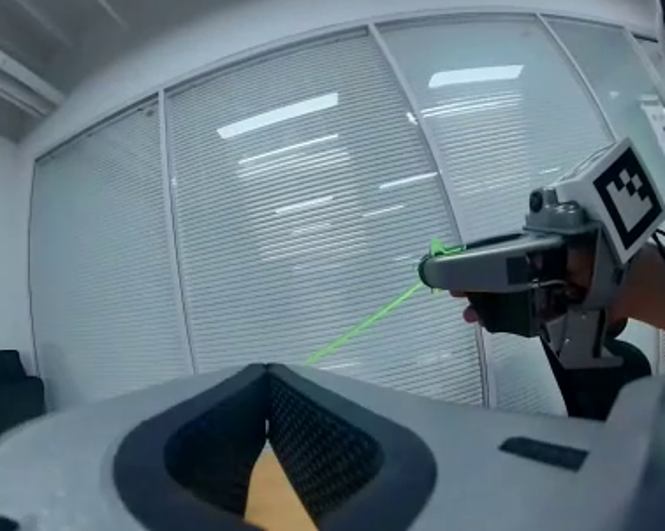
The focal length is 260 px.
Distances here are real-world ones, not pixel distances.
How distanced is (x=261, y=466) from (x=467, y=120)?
1488mm

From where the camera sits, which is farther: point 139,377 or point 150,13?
point 150,13

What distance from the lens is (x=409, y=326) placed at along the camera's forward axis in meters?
0.97

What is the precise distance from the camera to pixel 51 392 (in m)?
0.90

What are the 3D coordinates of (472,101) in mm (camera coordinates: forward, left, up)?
(1026, -648, 689)

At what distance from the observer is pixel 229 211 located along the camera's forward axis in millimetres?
975

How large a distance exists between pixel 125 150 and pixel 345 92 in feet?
3.63

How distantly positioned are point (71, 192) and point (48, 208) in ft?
0.74

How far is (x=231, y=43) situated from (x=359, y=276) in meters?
1.31

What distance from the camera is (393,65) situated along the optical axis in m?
1.00

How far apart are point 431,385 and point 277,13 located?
73.61 inches

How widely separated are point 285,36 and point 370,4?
0.50 meters

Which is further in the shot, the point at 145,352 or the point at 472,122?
the point at 472,122

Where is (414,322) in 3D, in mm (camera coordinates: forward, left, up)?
(970, -294, -204)

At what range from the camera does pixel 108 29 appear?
3.330 feet

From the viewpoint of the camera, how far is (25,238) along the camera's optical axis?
92.3 centimetres

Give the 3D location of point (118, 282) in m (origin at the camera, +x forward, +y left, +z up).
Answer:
(0.946, 0.943, -0.099)

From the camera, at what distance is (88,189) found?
0.96 m

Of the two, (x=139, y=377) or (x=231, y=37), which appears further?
(x=231, y=37)

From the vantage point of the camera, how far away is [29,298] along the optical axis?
912mm

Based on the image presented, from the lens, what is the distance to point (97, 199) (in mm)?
962
